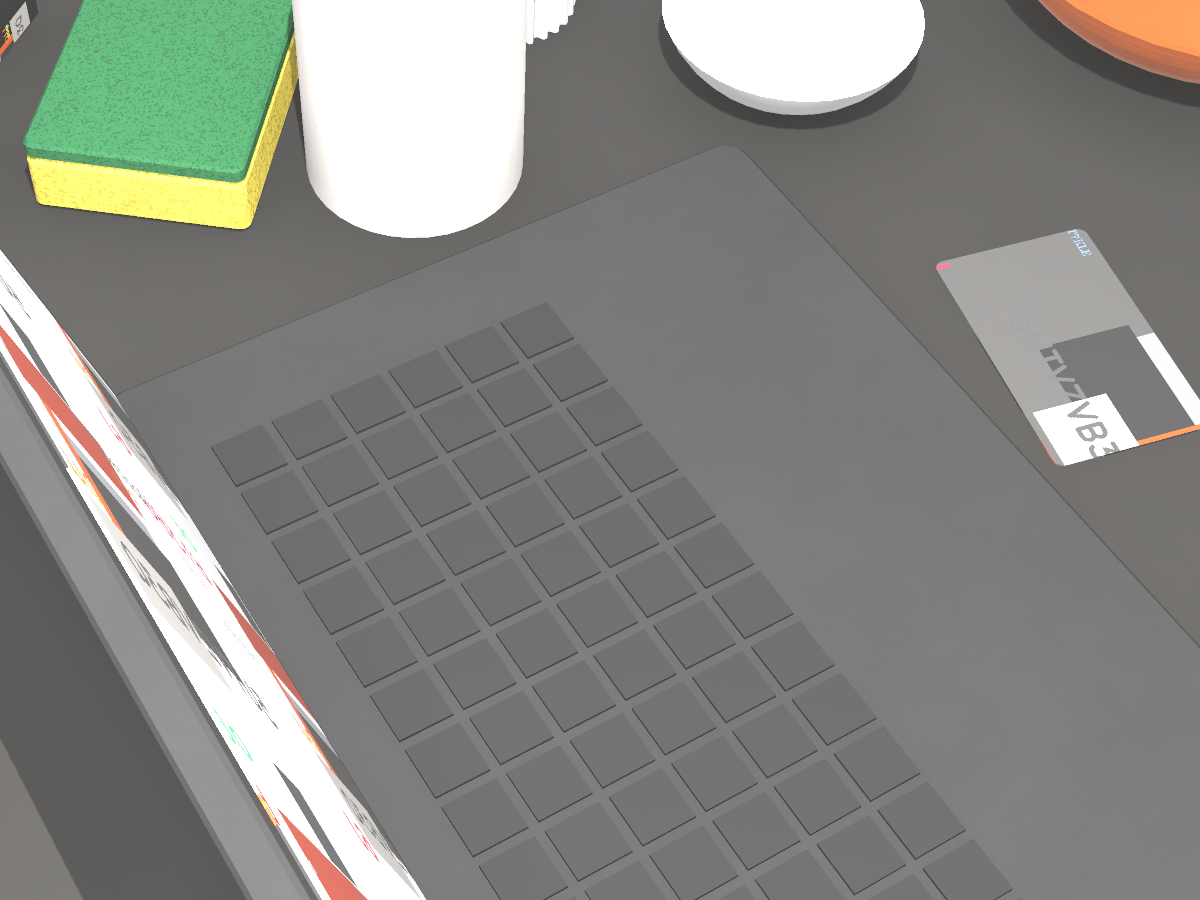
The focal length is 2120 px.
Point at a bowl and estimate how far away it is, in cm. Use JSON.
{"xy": [796, 48], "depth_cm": 73.1}
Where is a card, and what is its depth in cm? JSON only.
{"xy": [1071, 347], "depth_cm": 65.7}
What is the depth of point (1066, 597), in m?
0.585
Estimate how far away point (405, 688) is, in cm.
55.6
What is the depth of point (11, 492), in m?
0.605
